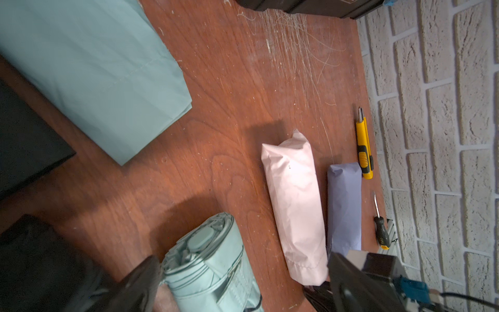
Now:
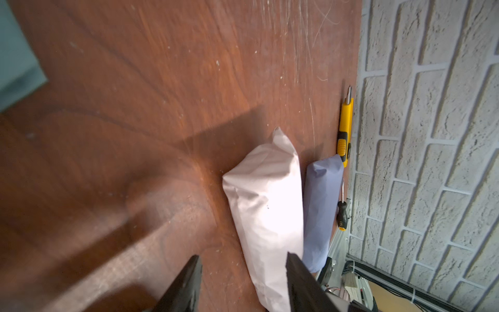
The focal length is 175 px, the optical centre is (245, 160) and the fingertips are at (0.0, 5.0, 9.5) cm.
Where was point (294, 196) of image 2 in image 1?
[308, 167]
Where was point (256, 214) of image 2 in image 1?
[282, 173]
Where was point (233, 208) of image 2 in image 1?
[267, 173]
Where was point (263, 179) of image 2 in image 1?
[285, 148]
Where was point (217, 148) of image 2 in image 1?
[255, 144]
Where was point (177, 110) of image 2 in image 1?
[234, 121]
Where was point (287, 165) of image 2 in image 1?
[301, 145]
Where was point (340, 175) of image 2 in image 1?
[358, 176]
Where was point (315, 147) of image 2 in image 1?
[333, 156]
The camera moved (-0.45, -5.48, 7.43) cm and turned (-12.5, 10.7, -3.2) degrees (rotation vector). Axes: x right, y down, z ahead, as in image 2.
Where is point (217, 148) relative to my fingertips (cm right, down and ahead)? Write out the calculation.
Match in image 1: (255, 144)
Lens distortion: small
Corrected for the turn = (255, 144) rotated by (12.5, -10.7, 3.2) degrees = (224, 103)
Disparity in y = 103 - 148 = -45 px
Pixels from centre = 103 - 160 = -57 px
Depth = (focal length * move down - pixels from centre * move ahead) / disparity = (175 * (-5.48) - (-57) * 7.43) / (-45) = (-959 - (-423.51)) / (-45) = -535.49 / (-45) = 11.9 cm
Right of the camera = (x - centre x) * depth / focal length = (217 - 245) * 11.9 / 175 = -1.9 cm
Down from the camera = (y - centre y) * depth / focal length = (148 - 160) * 11.9 / 175 = -0.8 cm
From the fingertips = (right, down, depth) - fingertips = (-1.9, -0.8, 11.9) - (0.0, 5.0, 9.5) = (-1.9, -5.8, 2.4) cm
Between the fingers? no
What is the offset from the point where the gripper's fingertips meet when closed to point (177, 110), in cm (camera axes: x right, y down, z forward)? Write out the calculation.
Match in image 1: (234, 121)
Lens distortion: small
Corrected for the turn = (234, 121) rotated by (12.5, -10.7, 3.2) degrees = (202, 75)
Disparity in y = 75 - 110 = -35 px
Pixels from centre = 75 - 160 = -85 px
Depth = (focal length * move down - pixels from centre * move ahead) / disparity = (175 * (-5.48) - (-85) * 7.43) / (-35) = (-959 - (-631.55)) / (-35) = -327.45 / (-35) = 9.4 cm
Right of the camera ~ -3.6 cm
Down from the camera ~ -2.5 cm
From the fingertips = (right, down, depth) - fingertips = (-3.6, -2.5, 9.4) - (0.0, 5.0, 9.5) = (-3.6, -7.5, -0.1) cm
Between the fingers? no
